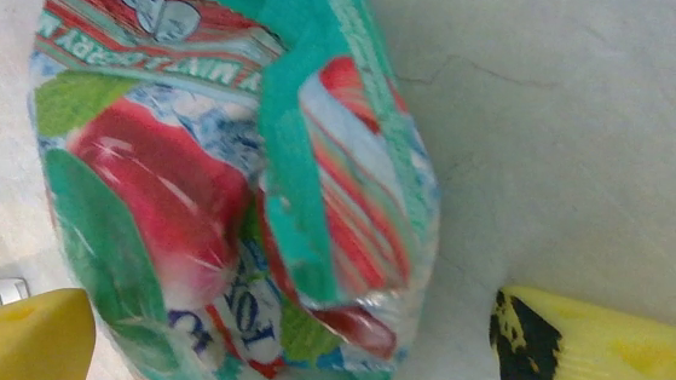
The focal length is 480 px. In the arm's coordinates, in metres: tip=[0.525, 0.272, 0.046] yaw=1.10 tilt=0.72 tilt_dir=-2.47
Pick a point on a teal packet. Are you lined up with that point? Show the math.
Teal packet: pixel (229, 191)
Where the gripper would land if it went straight down: (290, 312)
Gap right in the image ≈ -0.002 m
Gap up in the image ≈ 0.027 m
Image right, in the arm's axes = (cos(yaw), sin(yaw)) = (cos(1.10), sin(1.10)) = (0.454, 0.891)
Image up, in the arm's axes = (-sin(yaw), cos(yaw)) = (-0.891, 0.454)
Move = gap right × image right + gap up × image up = -0.002 × (0.454, 0.891) + 0.027 × (-0.891, 0.454) = (-0.025, 0.010) m
New position = tip + move = (0.525, 0.272) + (-0.025, 0.010) = (0.500, 0.282) m
Length of the move = √((-0.025)² + 0.010²) = 0.027 m
Lined up (within 0.02 m)? 0.027 ≥ 0.02, so no
